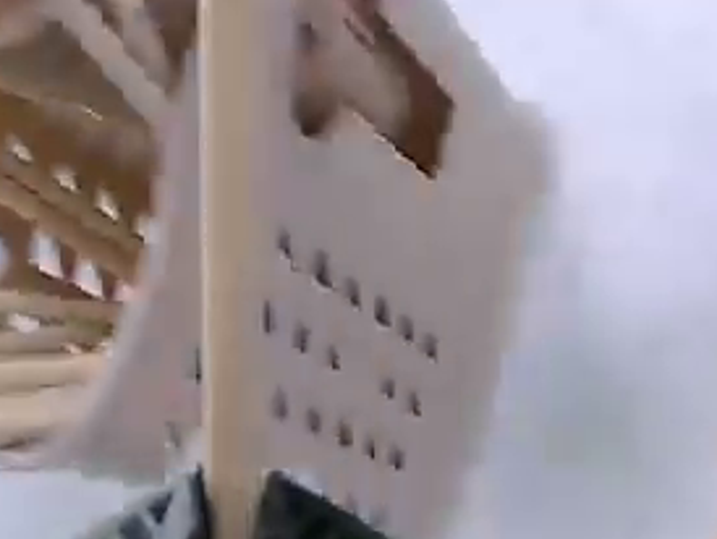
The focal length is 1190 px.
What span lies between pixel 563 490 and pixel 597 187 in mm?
87

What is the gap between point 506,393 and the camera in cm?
34.8

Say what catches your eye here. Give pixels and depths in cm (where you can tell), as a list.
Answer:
- basket (409, 273)
- single wooden chopstick (231, 69): 11.7 cm

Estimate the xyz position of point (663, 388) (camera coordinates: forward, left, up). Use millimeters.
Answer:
(330, -82, -32)

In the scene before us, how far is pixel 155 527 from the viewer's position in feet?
0.403

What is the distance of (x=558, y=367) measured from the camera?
34.3cm

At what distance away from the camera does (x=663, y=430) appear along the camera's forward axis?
0.327 m

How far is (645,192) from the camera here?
1.130ft

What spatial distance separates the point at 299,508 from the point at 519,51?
0.265 m

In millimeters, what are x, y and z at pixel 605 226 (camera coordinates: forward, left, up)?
(346, -70, 12)

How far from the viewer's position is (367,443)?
0.975 ft

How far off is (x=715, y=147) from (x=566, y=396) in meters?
0.080

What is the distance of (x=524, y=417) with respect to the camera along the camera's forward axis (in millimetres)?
344

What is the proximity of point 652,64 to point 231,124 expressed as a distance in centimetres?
25.7

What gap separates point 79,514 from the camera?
1.329 feet
